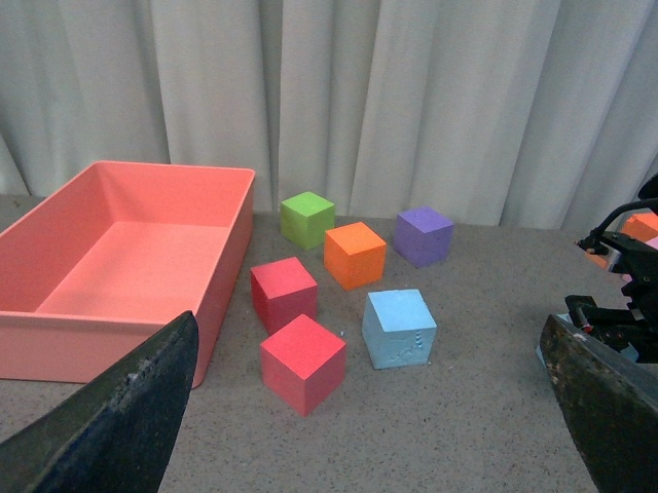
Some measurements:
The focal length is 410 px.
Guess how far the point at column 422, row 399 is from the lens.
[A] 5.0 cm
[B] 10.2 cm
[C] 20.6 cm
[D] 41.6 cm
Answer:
D
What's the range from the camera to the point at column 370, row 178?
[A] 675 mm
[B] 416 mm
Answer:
A
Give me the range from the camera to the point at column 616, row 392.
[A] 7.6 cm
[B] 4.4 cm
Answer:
A
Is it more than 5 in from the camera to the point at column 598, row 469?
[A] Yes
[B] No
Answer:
B
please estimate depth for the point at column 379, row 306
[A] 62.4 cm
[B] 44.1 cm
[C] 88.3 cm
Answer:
B
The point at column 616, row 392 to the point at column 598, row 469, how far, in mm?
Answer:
18 mm
